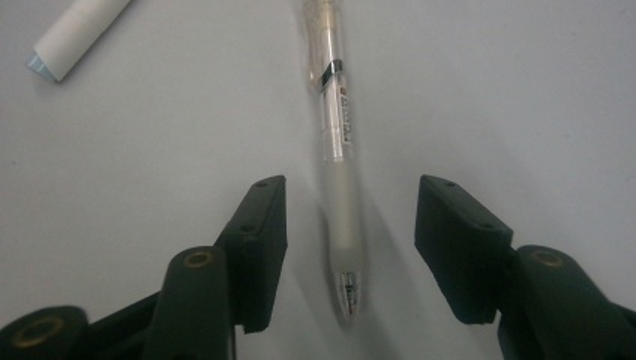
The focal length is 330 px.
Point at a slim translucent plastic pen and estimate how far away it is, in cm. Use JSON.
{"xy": [318, 15], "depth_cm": 14.0}
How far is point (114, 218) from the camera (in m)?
0.118
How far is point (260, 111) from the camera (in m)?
0.131
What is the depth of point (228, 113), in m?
0.130
